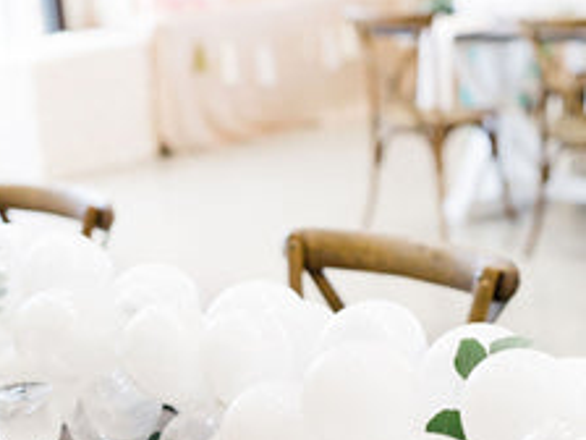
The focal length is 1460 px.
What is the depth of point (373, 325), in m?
1.53
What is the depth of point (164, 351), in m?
1.57
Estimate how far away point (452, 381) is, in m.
1.44
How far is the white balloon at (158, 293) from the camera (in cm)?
175.5
